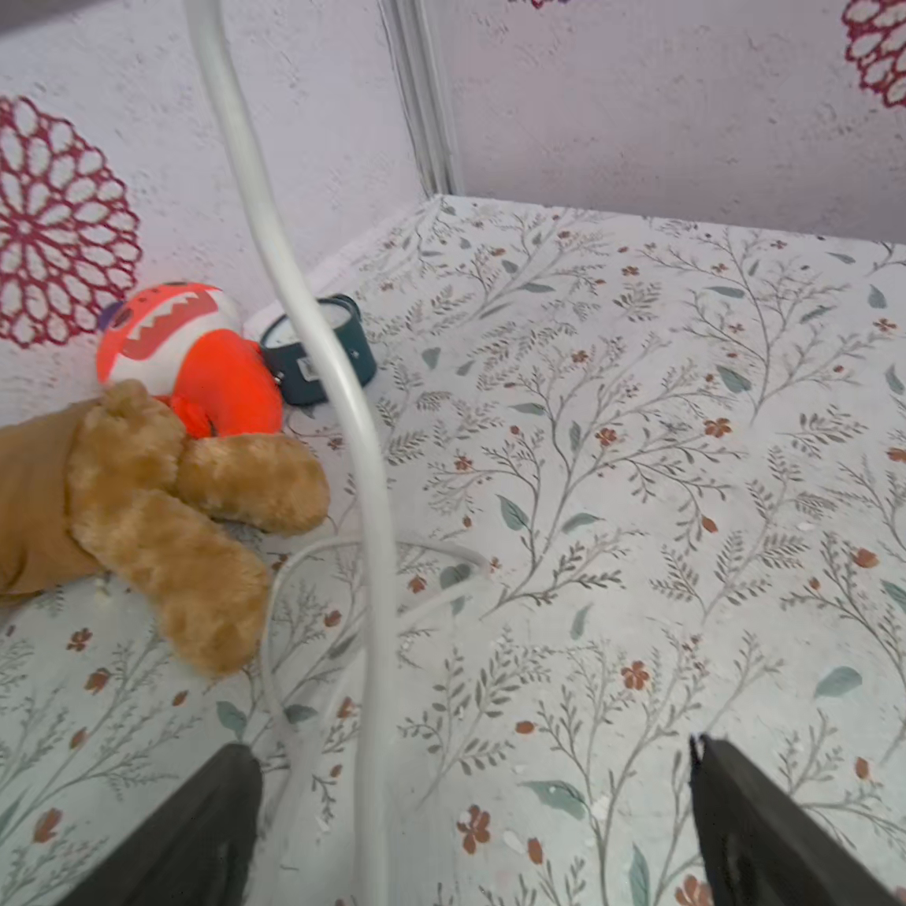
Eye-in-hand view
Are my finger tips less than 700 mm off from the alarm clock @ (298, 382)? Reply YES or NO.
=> YES.
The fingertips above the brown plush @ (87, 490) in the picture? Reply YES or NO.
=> NO.
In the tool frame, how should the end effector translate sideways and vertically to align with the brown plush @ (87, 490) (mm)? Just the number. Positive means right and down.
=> [-227, 59]
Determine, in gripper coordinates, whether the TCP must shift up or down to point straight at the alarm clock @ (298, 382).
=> down
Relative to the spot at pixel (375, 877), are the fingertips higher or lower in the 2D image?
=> Higher.
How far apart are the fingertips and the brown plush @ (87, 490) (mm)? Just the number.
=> 308
